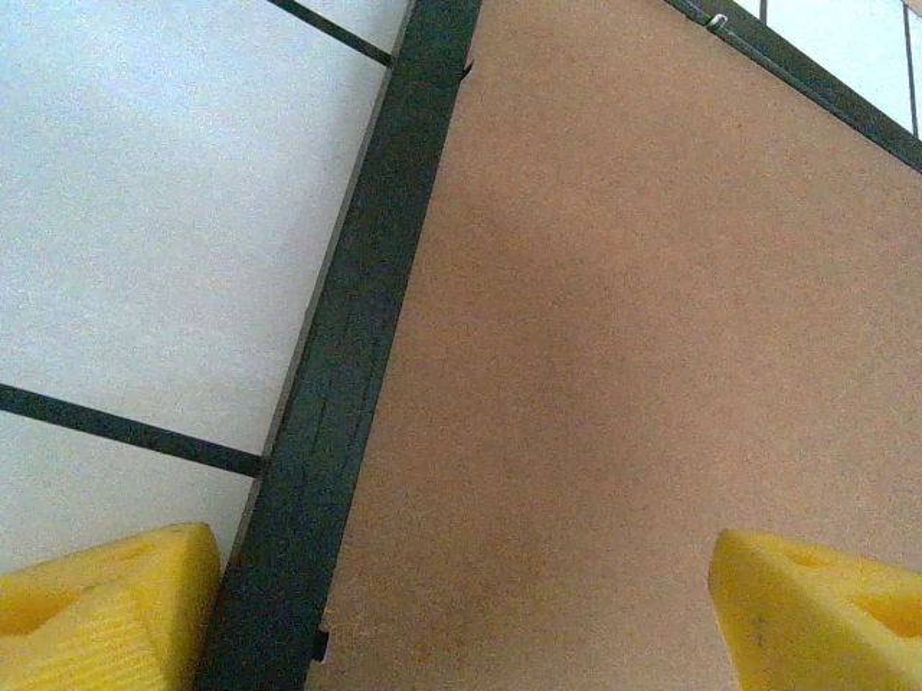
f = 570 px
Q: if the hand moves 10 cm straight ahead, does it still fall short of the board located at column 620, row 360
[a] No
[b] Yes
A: [a] No
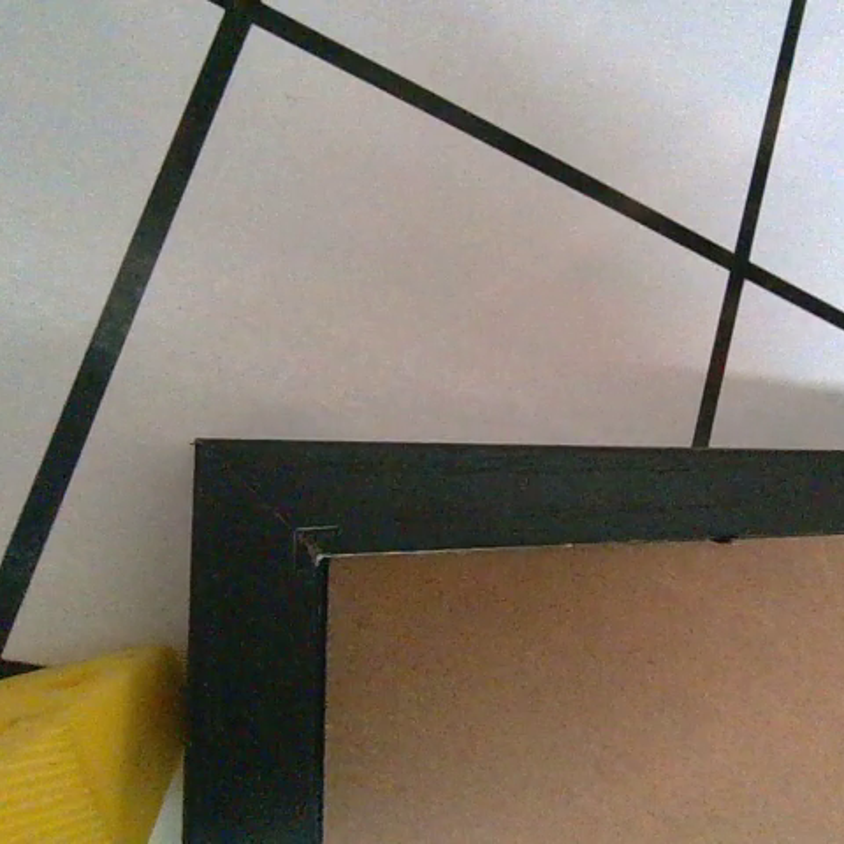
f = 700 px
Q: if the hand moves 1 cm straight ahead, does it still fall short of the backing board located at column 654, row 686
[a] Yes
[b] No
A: [a] Yes
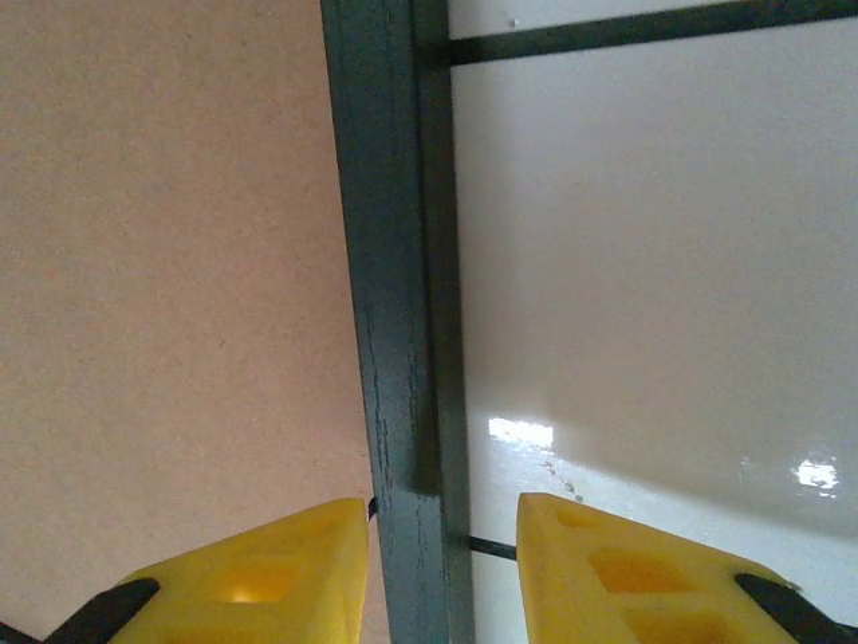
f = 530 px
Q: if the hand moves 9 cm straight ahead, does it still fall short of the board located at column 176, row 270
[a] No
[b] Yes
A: [a] No
